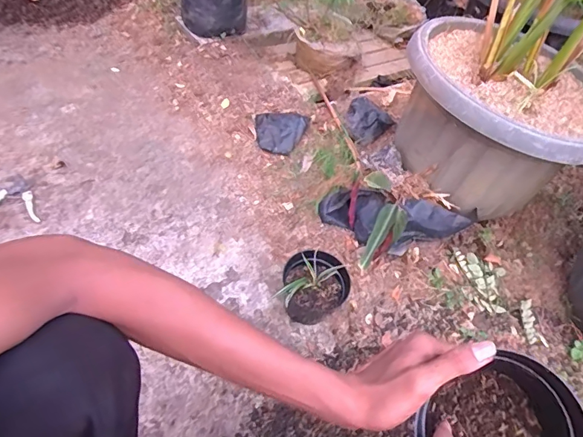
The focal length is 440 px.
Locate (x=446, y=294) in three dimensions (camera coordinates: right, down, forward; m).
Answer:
(0.336, 0.163, 0.938)

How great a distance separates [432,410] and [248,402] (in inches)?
17.36

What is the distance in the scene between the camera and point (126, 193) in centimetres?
104.4

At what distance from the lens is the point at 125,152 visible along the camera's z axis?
1158mm

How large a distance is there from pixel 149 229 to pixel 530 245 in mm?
942

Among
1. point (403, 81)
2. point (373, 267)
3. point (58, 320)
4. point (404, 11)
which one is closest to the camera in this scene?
point (58, 320)

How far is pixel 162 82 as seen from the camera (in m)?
1.383

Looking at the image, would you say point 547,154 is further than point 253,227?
No

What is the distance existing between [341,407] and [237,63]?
1.370 m

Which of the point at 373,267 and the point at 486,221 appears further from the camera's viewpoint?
the point at 486,221

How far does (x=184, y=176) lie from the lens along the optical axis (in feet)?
3.642

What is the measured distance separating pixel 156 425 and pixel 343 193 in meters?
0.588

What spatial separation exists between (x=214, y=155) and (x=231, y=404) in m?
0.645

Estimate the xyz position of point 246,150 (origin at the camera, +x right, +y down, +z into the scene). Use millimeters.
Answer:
(-124, -188, 1206)

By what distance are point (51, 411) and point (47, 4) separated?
1695mm

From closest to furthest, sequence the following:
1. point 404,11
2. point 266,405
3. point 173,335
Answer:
point 173,335 < point 266,405 < point 404,11

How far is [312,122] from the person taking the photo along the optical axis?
4.286 ft

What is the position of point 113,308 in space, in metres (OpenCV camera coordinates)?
(-0.133, 0.067, 0.340)

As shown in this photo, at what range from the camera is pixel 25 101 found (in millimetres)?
1244

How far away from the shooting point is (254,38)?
1638 millimetres

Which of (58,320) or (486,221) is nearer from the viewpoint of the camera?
(58,320)

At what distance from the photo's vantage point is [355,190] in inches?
38.32

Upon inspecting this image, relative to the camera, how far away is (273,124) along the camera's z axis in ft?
4.012
